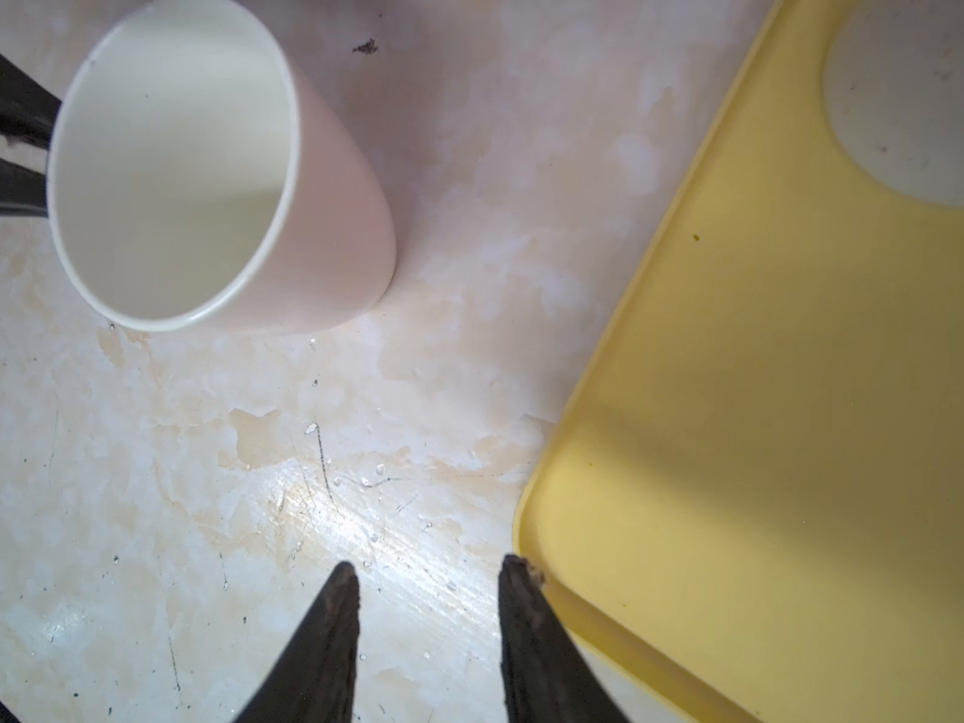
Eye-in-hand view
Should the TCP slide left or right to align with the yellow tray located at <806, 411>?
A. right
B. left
A. right

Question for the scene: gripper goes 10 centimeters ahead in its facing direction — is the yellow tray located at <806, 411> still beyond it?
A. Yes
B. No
B. No

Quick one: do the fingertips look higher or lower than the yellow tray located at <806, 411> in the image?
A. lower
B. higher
A. lower

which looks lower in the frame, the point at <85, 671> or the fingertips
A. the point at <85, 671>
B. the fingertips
A. the point at <85, 671>

